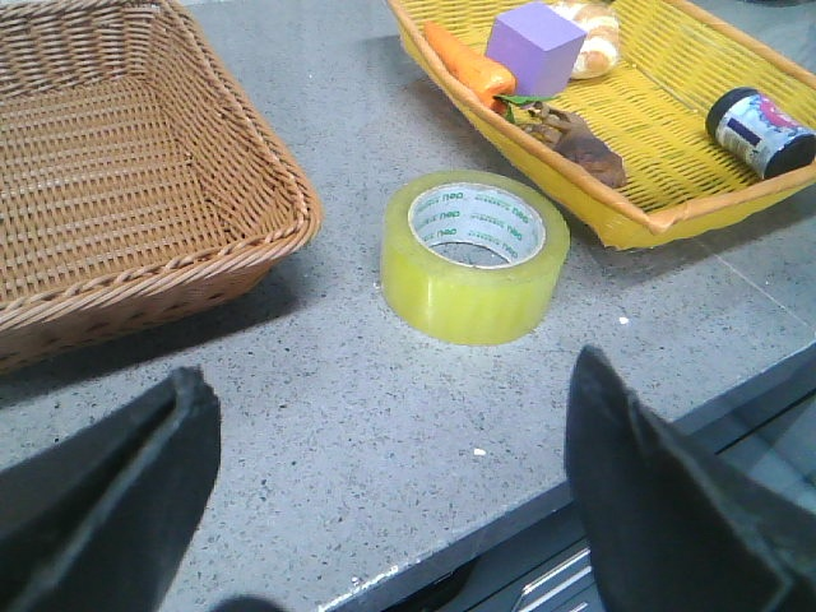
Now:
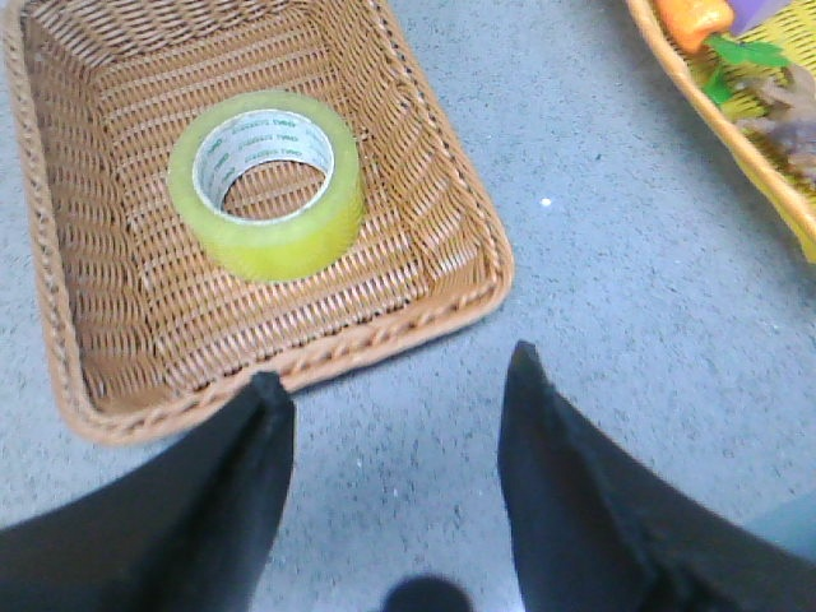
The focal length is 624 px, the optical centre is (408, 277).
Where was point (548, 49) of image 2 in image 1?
[370, 116]
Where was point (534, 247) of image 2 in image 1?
[358, 247]
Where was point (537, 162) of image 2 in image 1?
[360, 188]
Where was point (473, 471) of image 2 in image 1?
[286, 438]
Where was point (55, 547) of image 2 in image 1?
on the gripper
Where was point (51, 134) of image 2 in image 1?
out of view
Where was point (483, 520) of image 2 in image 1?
[295, 486]
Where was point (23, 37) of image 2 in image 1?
out of view
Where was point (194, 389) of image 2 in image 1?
out of view
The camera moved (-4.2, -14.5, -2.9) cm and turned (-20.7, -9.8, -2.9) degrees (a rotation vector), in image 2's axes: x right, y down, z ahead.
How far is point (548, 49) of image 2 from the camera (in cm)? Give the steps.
In image 1: (370, 116)
Lens distortion: small
Corrected for the turn = (370, 116) rotated by (20.7, 9.8, 2.9) degrees = (498, -164)
Parallax in y = -164 - 49 = -213 px
Pixels from centre = -164 - 277 = -441 px
Depth = (focal length * move down - pixels from centre * move ahead) / parallax = (624 * (-14.5) - (-441) * (-2.9)) / (-213) = (-9048 - 1278.9) / (-213) = -10326.9 / (-213) = 48.5 cm
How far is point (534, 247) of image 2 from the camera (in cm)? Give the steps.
In image 1: (358, 247)
Lens distortion: small
Corrected for the turn = (358, 247) rotated by (20.7, 9.8, 2.9) degrees = (474, 6)
Parallax in y = 6 - 247 = -241 px
Pixels from centre = 6 - 277 = -271 px
Depth = (focal length * move down - pixels from centre * move ahead) / parallax = (624 * (-14.5) - (-271) * (-2.9)) / (-241) = (-9048 - 785.9) / (-241) = -9833.9 / (-241) = 40.8 cm
